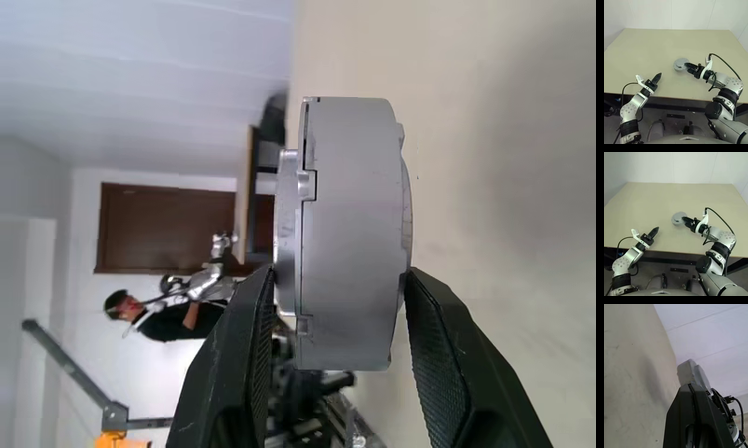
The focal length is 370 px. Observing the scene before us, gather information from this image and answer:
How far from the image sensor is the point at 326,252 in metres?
0.086

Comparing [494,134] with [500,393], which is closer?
[500,393]

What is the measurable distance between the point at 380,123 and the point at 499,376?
63mm

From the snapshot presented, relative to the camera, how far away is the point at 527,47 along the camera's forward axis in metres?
0.163

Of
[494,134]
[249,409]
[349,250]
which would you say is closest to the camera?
[249,409]

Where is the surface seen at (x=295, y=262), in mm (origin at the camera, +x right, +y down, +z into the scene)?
(0, 9, 87)

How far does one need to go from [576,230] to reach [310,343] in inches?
4.52

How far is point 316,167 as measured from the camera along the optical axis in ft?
0.291

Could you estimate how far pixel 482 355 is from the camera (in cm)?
6.7

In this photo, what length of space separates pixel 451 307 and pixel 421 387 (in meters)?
0.020

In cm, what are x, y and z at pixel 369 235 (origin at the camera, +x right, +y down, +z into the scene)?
(1.7, 0.2, 8.6)

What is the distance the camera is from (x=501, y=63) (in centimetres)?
17.8

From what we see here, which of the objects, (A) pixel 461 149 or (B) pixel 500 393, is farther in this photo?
(A) pixel 461 149

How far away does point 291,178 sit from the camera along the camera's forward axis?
3.78 inches

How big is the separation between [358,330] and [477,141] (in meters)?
0.147

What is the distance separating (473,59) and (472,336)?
0.180 m

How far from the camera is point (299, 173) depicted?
8.8 centimetres

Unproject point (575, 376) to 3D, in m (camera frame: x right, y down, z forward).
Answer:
(0.105, 0.057, 0.137)

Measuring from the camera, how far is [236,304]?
0.079 m

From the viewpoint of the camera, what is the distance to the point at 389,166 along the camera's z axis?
88mm

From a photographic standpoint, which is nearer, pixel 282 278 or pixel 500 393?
pixel 500 393

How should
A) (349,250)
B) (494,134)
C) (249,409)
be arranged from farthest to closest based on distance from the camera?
(494,134) → (349,250) → (249,409)
